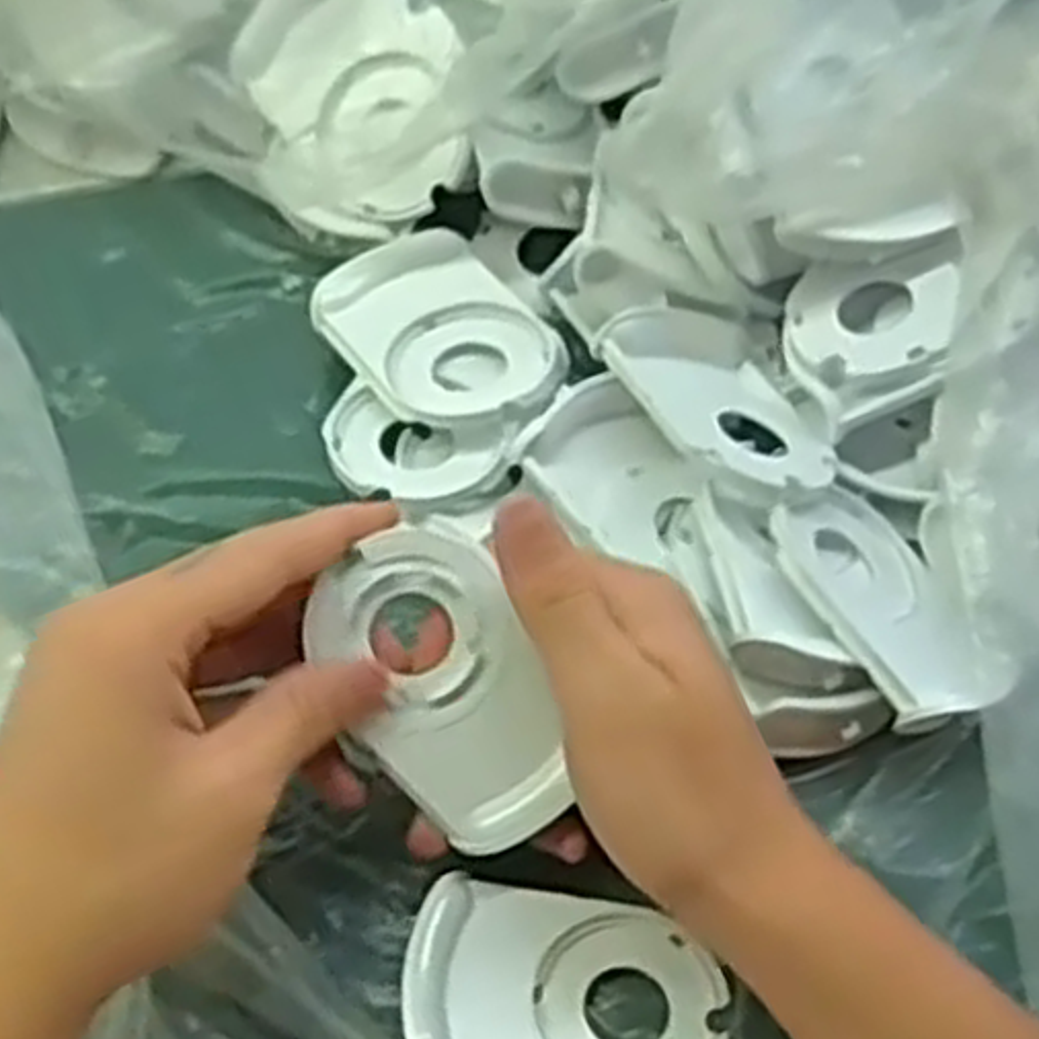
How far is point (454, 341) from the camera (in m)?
0.463
